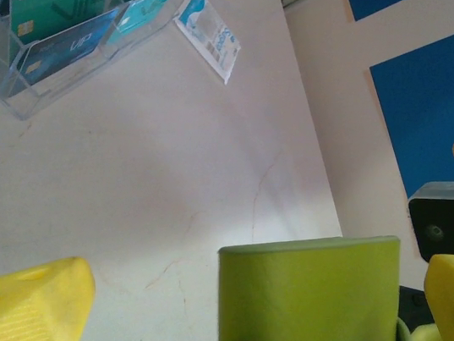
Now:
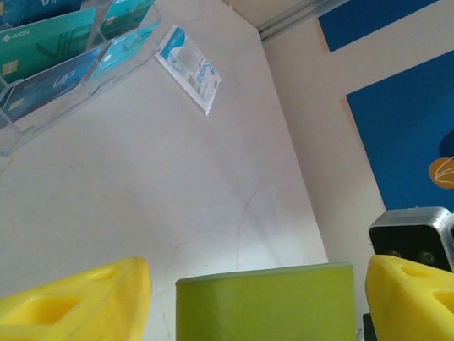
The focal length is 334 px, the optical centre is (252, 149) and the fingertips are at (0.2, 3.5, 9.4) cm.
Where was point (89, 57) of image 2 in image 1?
[106, 20]
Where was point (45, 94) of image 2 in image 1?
[62, 57]
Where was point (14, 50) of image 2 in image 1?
[29, 9]
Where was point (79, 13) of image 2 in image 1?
out of view
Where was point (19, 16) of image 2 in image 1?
out of view
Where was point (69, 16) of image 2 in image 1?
out of view
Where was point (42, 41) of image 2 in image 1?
[58, 0]
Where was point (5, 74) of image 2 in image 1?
[21, 34]
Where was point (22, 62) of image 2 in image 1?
[38, 22]
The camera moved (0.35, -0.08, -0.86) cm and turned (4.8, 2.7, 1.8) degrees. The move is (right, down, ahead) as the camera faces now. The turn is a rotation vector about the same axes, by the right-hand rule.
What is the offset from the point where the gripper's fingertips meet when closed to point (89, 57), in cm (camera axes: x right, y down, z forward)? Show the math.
Match in image 1: (106, 20)
Lens distortion: small
Corrected for the turn = (106, 20) rotated by (-4.8, -2.7, -1.8) degrees = (88, 54)
Parallax in y = 54 - 57 = -3 px, too small to triangulate
Depth ~ 25.8 cm
Right of the camera ~ -12.8 cm
Down from the camera ~ -7.1 cm
Offset = (right, down, depth) - fingertips = (-12.8, -7.1, 25.8) - (0.2, 3.5, 9.4) = (-13.0, -10.6, 16.4) cm
Would closing now pinch that exact spot? no
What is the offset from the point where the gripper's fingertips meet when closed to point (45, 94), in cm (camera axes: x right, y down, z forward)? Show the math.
Match in image 1: (62, 57)
Lens distortion: small
Corrected for the turn = (62, 57) rotated by (-4.8, -2.7, -1.8) degrees = (42, 91)
Parallax in x = 42 - 45 = -3 px, too small to triangulate
Depth ~ 24.2 cm
Right of the camera ~ -15.2 cm
Down from the camera ~ -4.0 cm
Offset = (right, down, depth) - fingertips = (-15.2, -4.0, 24.2) - (0.2, 3.5, 9.4) = (-15.4, -7.5, 14.8) cm
Would closing now pinch that exact spot? no
